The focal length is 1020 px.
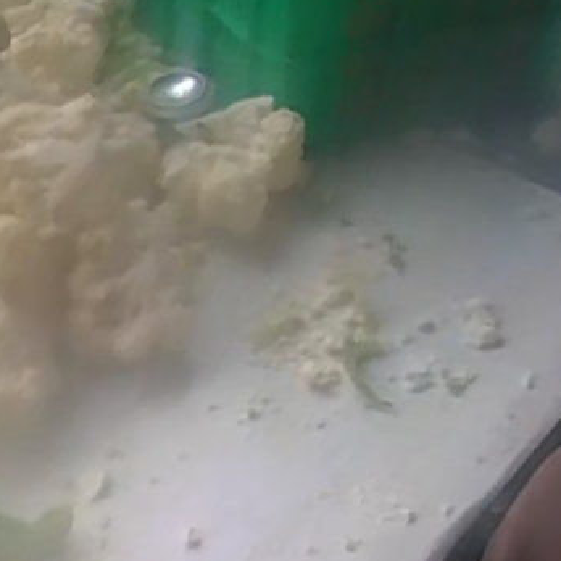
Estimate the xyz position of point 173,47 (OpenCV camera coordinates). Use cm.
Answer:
(-10.4, -22.7, 98.2)

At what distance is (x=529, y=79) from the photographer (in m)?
0.95

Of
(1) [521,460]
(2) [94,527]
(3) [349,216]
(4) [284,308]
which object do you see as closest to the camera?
(2) [94,527]

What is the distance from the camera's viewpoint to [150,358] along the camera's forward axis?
0.68 meters

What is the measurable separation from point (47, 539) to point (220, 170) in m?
0.31

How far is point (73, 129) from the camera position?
656 millimetres

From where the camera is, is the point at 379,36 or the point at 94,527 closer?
the point at 94,527

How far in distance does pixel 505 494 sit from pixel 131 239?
0.28 meters

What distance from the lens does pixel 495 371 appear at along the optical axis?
0.71m

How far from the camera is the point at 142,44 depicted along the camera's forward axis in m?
1.00

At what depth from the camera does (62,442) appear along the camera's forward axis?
2.083 ft

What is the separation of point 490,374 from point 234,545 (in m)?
0.22

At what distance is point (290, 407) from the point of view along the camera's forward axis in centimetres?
67.4

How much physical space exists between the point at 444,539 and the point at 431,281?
21.9 centimetres

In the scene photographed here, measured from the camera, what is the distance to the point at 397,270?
0.79 meters

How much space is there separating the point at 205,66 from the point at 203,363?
1.173ft

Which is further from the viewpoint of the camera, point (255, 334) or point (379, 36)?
point (379, 36)

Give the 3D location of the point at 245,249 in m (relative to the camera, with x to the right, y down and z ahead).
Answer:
(-0.026, -0.024, 0.775)

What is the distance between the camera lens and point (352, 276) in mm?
774

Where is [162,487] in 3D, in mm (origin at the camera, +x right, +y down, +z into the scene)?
(-72, 124, 623)

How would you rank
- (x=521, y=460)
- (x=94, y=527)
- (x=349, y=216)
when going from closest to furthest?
(x=94, y=527), (x=521, y=460), (x=349, y=216)

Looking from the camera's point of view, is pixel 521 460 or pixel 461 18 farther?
pixel 461 18

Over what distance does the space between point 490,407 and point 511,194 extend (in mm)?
259
